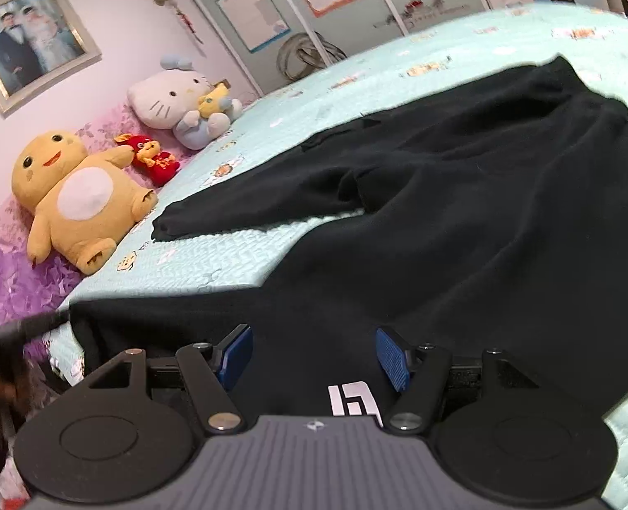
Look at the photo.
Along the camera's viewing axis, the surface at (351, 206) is 0.297 meters out.
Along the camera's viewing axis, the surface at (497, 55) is 0.464 meters out.
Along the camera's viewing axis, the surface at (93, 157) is 0.929 meters out.
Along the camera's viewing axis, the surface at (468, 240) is 0.159 meters out.
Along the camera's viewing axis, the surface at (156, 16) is 1.541 meters out.
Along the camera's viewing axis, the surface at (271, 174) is 0.490 meters out.
